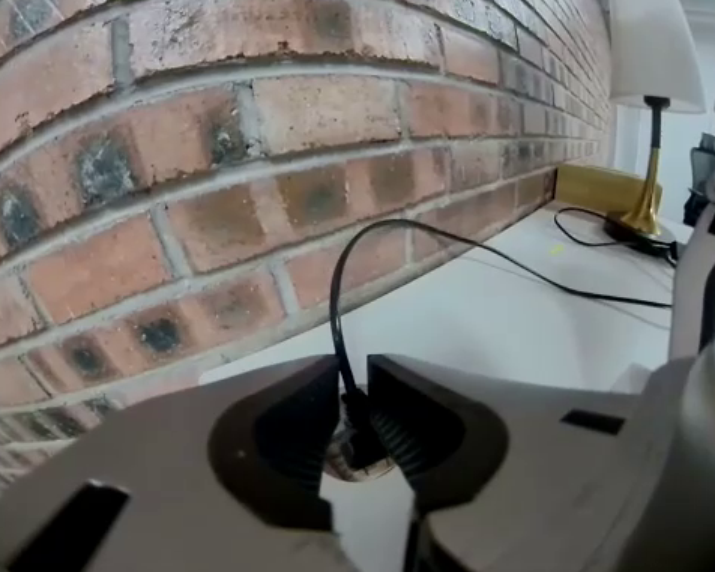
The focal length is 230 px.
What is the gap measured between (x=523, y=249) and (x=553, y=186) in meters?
0.311

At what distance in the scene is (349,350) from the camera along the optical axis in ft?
0.560

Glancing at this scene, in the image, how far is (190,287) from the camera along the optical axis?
12.8cm

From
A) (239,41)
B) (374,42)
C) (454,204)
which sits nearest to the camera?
(239,41)

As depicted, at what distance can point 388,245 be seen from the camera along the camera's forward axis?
0.199 meters

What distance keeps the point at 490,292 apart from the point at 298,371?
19.1 cm

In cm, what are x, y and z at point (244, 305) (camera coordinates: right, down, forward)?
(-8.1, 1.6, 15.4)

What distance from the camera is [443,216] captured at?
8.75 inches

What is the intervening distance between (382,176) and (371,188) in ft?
0.044

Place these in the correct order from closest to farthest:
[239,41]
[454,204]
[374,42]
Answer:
[239,41] → [374,42] → [454,204]

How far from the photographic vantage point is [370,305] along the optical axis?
0.210m

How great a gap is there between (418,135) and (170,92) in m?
0.180

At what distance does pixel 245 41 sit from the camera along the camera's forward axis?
72 millimetres

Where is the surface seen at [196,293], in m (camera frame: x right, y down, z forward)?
(-0.107, 0.009, 0.132)

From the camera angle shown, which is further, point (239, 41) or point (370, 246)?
point (370, 246)

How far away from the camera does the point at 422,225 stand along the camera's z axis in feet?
0.691

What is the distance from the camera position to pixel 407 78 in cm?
13.0

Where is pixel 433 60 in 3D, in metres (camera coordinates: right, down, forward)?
(0.070, -0.189, 0.131)

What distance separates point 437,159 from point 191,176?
199 mm

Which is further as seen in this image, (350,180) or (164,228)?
(350,180)

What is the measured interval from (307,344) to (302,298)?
0.038m

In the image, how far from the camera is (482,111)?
186 millimetres

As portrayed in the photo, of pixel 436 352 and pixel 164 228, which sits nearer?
pixel 164 228
